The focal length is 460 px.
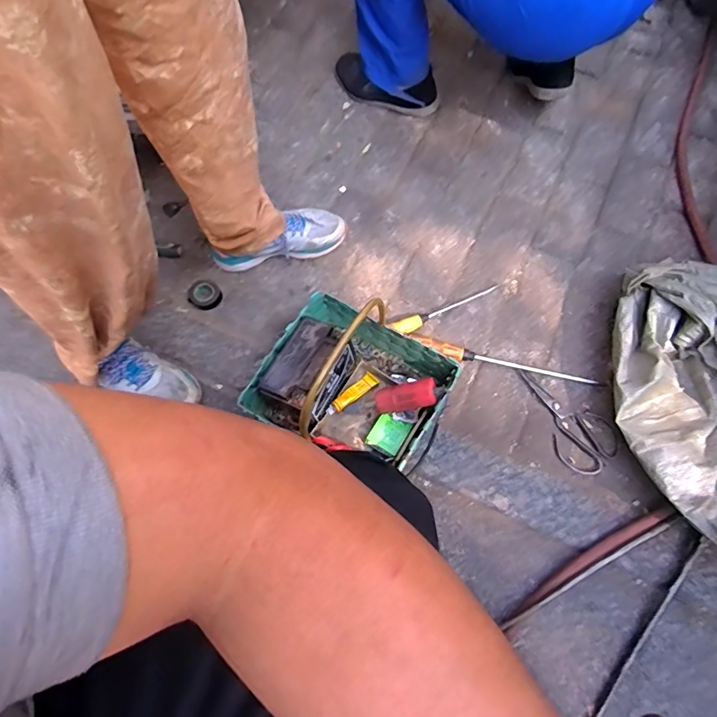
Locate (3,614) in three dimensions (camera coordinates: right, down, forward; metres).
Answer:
(-0.097, 0.070, 0.124)

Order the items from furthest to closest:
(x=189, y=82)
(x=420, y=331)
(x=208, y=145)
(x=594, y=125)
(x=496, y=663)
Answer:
1. (x=594, y=125)
2. (x=420, y=331)
3. (x=208, y=145)
4. (x=189, y=82)
5. (x=496, y=663)

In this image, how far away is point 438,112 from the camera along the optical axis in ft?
3.43

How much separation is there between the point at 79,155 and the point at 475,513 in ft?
2.27

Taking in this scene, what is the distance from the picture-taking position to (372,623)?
0.560 feet

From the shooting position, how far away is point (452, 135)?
1.02 m

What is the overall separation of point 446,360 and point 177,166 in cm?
50.3

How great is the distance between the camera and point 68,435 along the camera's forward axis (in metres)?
0.15

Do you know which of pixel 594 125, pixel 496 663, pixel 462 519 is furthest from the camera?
pixel 594 125

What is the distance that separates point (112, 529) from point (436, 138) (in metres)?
1.06

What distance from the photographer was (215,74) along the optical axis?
1.938 ft

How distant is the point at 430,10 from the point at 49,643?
1484 millimetres

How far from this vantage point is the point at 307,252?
916 millimetres

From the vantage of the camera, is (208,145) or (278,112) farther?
(278,112)

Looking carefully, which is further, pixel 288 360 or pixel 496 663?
pixel 288 360

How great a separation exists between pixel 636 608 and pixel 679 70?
3.851ft

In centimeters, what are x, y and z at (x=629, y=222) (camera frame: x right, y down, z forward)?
(55.2, -27.6, 93.0)

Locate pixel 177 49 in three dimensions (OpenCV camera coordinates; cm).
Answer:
(-21.1, -36.0, 53.3)

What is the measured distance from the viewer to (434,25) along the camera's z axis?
3.875 ft

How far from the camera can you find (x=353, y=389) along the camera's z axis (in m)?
0.77

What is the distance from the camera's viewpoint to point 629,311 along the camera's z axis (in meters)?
0.78

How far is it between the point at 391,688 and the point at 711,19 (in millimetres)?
1598

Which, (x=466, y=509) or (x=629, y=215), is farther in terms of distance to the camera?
(x=629, y=215)
